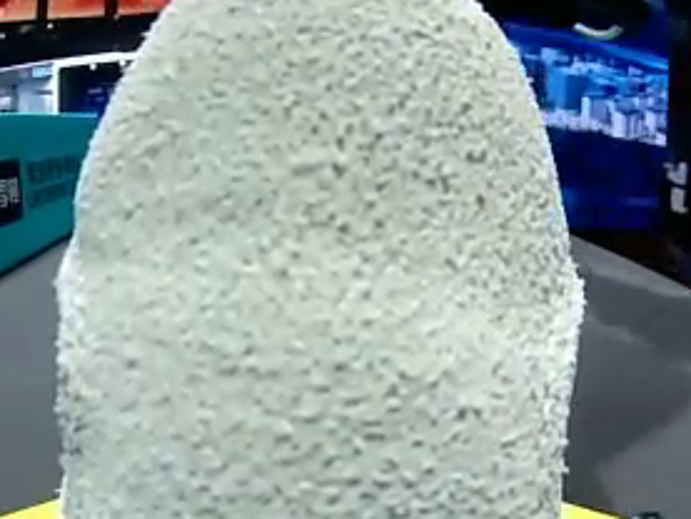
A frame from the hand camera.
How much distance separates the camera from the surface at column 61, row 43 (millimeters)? 4368 millimeters
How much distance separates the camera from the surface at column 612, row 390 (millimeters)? 227 millimeters
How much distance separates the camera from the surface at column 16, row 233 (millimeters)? 411 millimeters
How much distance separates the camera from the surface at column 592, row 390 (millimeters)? 227 millimeters
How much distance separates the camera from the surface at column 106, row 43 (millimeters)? 4505 millimeters
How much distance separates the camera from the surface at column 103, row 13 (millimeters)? 4412 millimeters
